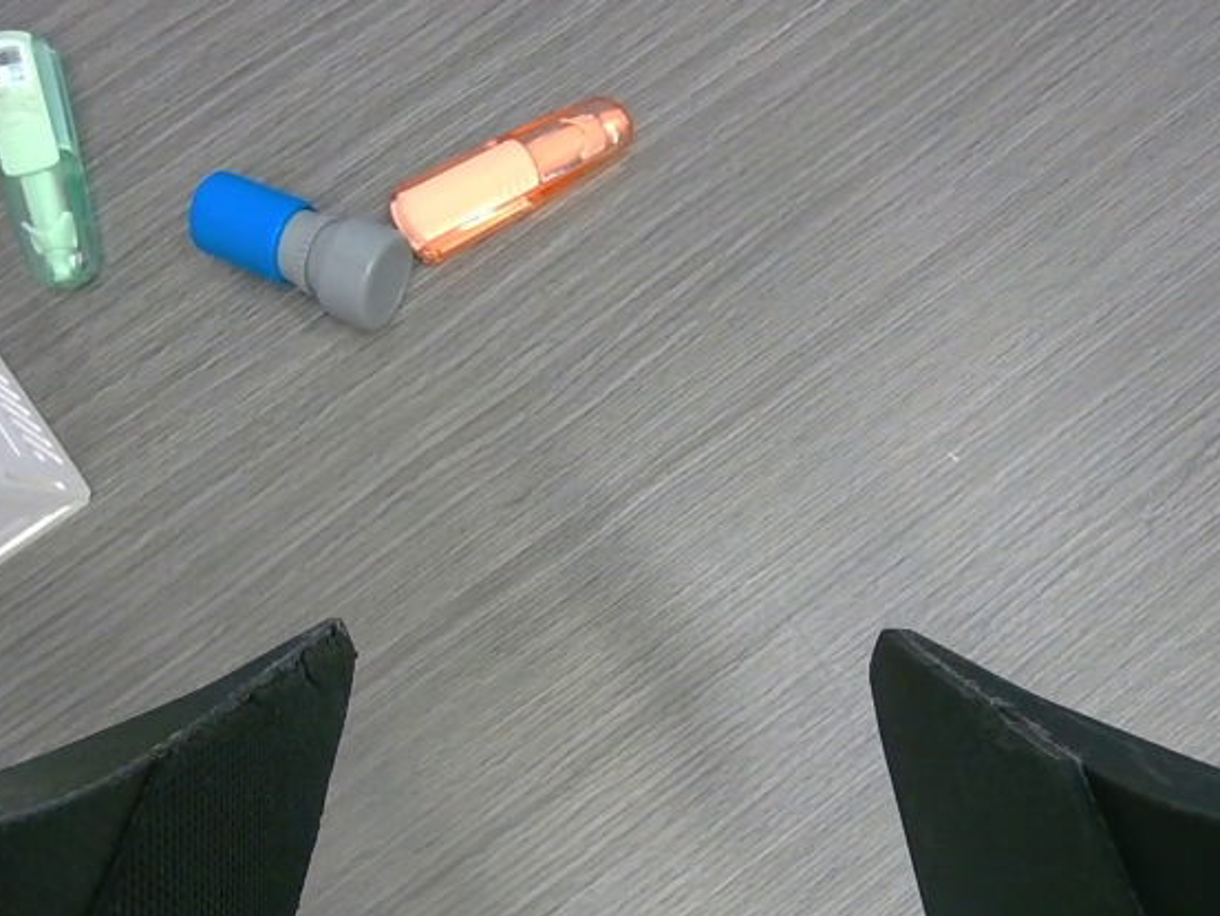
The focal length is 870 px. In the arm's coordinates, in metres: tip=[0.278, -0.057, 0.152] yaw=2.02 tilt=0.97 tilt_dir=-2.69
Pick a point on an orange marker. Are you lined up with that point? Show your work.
Orange marker: pixel (448, 208)
Going straight down, the gripper lands at: (626, 627)
Error right in the picture ≈ -0.057 m
Error up in the picture ≈ 0.135 m
Picture right, in the arm's axes = (cos(yaw), sin(yaw)) = (cos(2.02), sin(2.02)) = (-0.434, 0.901)
Picture up, in the arm's axes = (-sin(yaw), cos(yaw)) = (-0.901, -0.434)
Move = error right · picture right + error up · picture up = -0.057 · (-0.434, 0.901) + 0.135 · (-0.901, -0.434) = (-0.097, -0.110) m
New position = tip + move = (0.278, -0.057) + (-0.097, -0.110) = (0.181, -0.167) m
Distance to move = √((-0.097)² + (-0.110)²) = 0.147 m
Lined up (within 0.02 m)? 0.147 ≥ 0.02, so no
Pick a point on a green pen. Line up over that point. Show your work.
Green pen: pixel (23, 93)
Going straight down, the gripper lands at: (626, 627)
Error right in the picture ≈ -0.196 m
Error up in the picture ≈ 0.173 m
Picture right, in the arm's axes = (cos(yaw), sin(yaw)) = (cos(2.02), sin(2.02)) = (-0.434, 0.901)
Picture up, in the arm's axes = (-sin(yaw), cos(yaw)) = (-0.901, -0.434)
Move = error right · picture right + error up · picture up = -0.196 · (-0.434, 0.901) + 0.173 · (-0.901, -0.434) = (-0.071, -0.252) m
New position = tip + move = (0.278, -0.057) + (-0.071, -0.252) = (0.207, -0.309) m
Distance to move = √((-0.071)² + (-0.252)²) = 0.262 m
Lined up before moving (within 0.02 m)? 0.262 ≥ 0.02, so no
